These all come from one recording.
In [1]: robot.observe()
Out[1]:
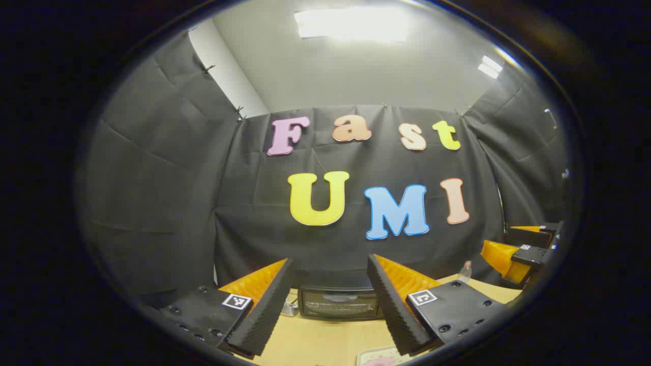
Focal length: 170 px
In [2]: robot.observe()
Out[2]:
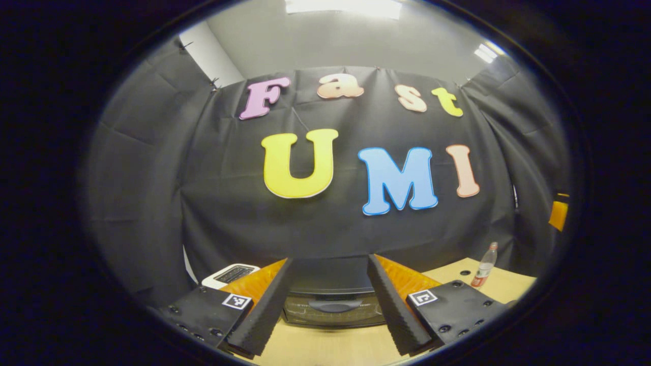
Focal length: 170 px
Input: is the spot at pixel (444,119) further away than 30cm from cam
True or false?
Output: true
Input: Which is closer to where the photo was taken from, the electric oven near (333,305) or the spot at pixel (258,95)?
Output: the electric oven near (333,305)
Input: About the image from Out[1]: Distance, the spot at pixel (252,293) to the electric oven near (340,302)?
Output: ~52.5cm
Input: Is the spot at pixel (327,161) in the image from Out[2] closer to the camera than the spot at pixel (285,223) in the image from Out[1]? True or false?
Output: true
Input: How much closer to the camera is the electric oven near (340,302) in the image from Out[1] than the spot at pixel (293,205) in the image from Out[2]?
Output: 21.3cm
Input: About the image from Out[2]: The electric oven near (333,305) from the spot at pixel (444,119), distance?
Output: ~110.9cm
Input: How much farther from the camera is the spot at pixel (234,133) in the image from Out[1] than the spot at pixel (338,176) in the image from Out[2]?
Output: 47.2cm
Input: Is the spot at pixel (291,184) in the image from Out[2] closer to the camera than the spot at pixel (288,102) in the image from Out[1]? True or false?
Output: true
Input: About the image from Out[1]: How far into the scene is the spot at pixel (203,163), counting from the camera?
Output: ~79.4cm
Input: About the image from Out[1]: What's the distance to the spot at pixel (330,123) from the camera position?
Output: ~111.3cm
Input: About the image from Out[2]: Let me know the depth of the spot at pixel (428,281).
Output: ~8.1cm
